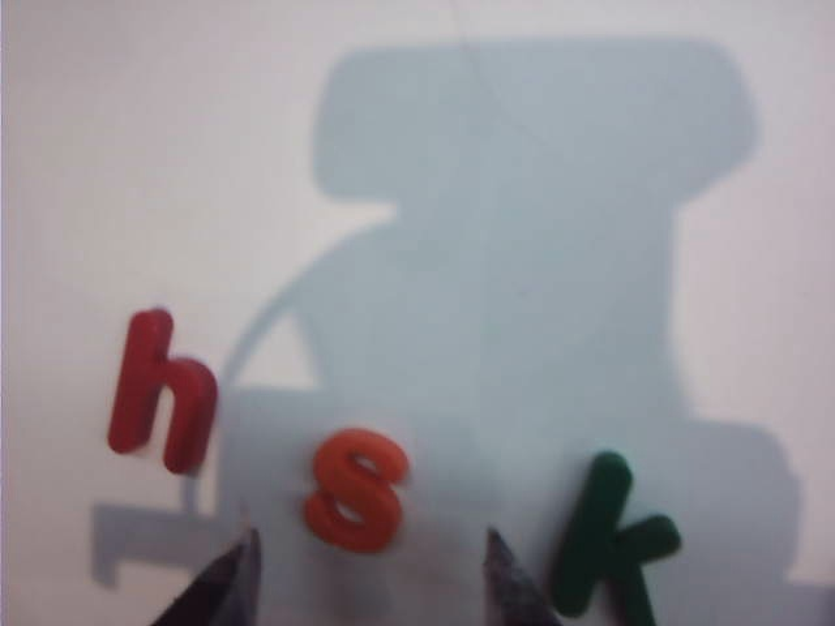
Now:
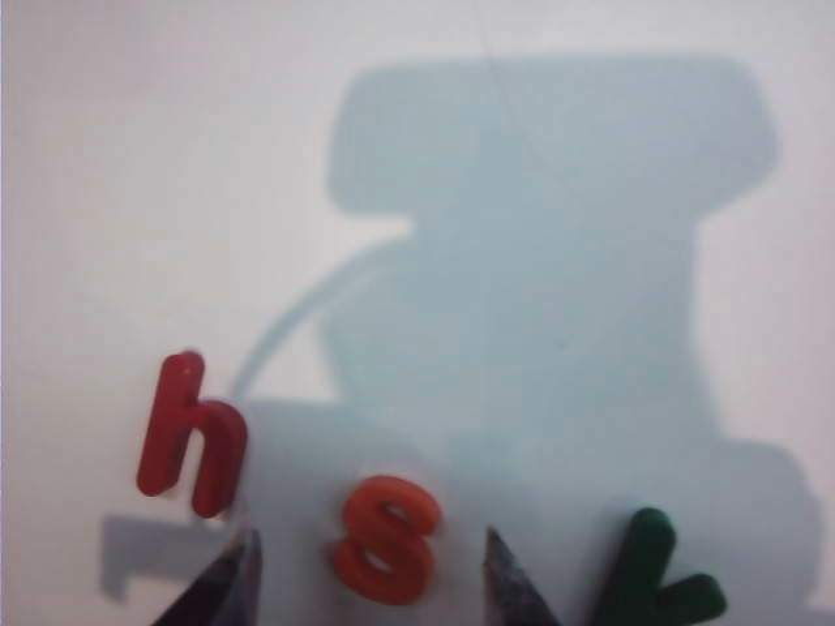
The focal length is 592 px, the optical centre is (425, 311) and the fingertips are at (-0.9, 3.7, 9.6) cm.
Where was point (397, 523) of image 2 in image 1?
[366, 474]
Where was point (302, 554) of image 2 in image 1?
[274, 513]
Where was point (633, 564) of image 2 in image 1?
[592, 505]
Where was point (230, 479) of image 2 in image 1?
[201, 437]
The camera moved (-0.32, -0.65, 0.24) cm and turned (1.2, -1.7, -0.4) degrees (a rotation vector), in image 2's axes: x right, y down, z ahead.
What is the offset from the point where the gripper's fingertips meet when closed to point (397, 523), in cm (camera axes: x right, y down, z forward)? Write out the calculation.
In image 1: (366, 474)
Lens distortion: small
Without the rotation = (366, 474) rotated by (-1.2, 1.7, 0.4) degrees = (382, 487)
Parallax in y = 487 − 523 = -36 px
Pixels from centre = 487 − 311 = 176 px
Depth = (focal length × move down − pixels from centre × move ahead) ÷ parallax = (592 × (-0.65) − 176 × 0.24) ÷ (-36) = (-384.8 − 42.24) ÷ (-36) = -427.04 ÷ (-36) = 11.9 cm
Right of the camera = (x − centre x) × depth ÷ focal length = (397 − 425) × 11.9 ÷ 592 = -0.6 cm
Down from the camera = (y − centre y) × depth ÷ focal length = (523 − 311) × 11.9 ÷ 592 = 4.3 cm
From the fingertips = (right, down, depth) − fingertips = (-0.6, 4.3, 11.9) − (-0.9, 3.7, 9.6) = (0.3, 0.6, 2.3) cm
Is that point where the fingertips would close? no
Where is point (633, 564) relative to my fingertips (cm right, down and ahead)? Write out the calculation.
In image 1: (592, 505)
Lens distortion: small
Without the rotation = (592, 505) rotated by (-1.2, 1.7, 0.4) degrees = (611, 522)
Parallax in y = 522 − 564 = -42 px
Pixels from centre = 522 − 311 = 211 px
Depth = (focal length × move down − pixels from centre × move ahead) ÷ parallax = (592 × (-0.65) − 211 × 0.24) ÷ (-42) = (-384.8 − 50.64) ÷ (-42) = -435.44 ÷ (-42) = 10.4 cm
Right of the camera = (x − centre x) × depth ÷ focal length = (633 − 425) × 10.4 ÷ 592 = 3.7 cm
Down from the camera = (y − centre y) × depth ÷ focal length = (564 − 311) × 10.4 ÷ 592 = 4.4 cm
From the fingertips = (right, down, depth) − fingertips = (3.7, 4.4, 10.4) − (-0.9, 3.7, 9.6) = (4.6, 0.7, 0.8) cm
Is that point where the fingertips would close? maybe
